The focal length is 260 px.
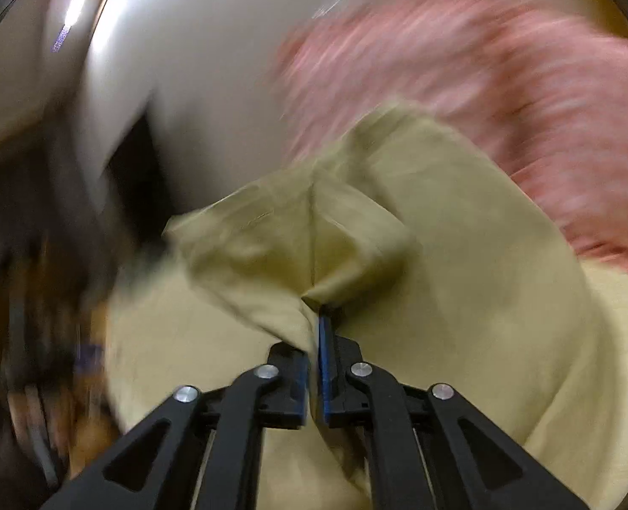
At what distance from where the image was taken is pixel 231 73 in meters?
0.667

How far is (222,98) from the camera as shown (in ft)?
2.375

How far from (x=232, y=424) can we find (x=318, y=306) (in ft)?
0.233

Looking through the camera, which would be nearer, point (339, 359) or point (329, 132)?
point (339, 359)

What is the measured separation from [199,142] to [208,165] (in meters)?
0.101

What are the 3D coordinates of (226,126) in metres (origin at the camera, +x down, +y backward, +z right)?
(-0.433, -0.768, -0.293)

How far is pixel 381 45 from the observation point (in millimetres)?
336

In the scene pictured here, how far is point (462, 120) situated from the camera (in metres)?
0.312

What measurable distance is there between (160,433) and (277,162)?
76.4 cm

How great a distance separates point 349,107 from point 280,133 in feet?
1.077

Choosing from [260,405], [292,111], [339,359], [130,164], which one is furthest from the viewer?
[130,164]

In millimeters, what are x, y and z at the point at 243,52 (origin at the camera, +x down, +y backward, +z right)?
(-631, -613, -221)

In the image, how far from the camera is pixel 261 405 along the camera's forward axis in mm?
63

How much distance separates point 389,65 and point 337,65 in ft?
0.355

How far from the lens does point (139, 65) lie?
2.721ft

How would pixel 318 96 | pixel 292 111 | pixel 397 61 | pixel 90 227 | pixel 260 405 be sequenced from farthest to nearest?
pixel 90 227 > pixel 292 111 > pixel 318 96 > pixel 397 61 > pixel 260 405

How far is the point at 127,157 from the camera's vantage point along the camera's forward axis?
886mm

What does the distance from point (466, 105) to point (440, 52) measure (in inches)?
4.10

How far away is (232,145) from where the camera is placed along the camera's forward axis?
0.796m

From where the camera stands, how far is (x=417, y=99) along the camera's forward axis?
13.33 inches

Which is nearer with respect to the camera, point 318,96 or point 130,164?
point 318,96

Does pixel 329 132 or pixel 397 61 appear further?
pixel 329 132

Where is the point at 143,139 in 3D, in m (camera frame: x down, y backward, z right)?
(-0.443, -0.771, -0.653)
